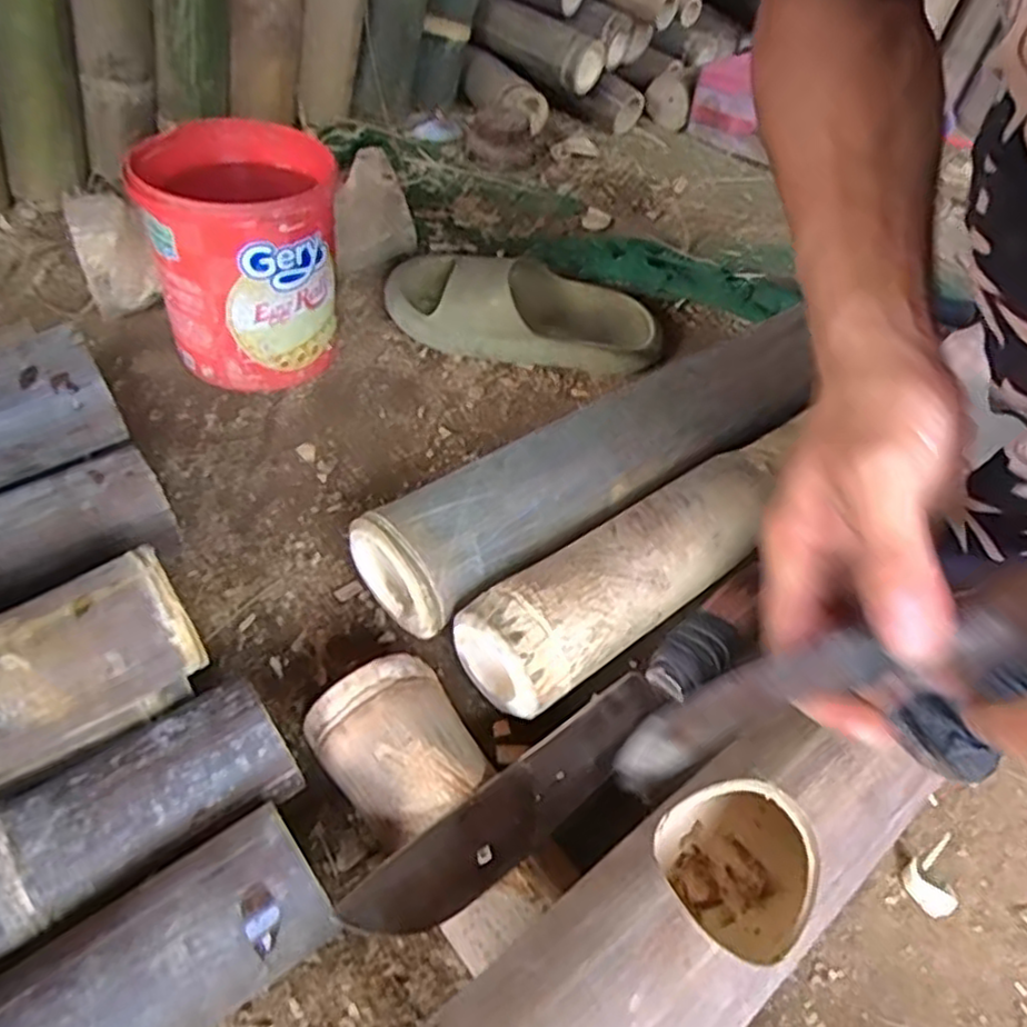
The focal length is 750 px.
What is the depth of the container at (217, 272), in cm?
59.7
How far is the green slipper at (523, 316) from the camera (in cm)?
68.3
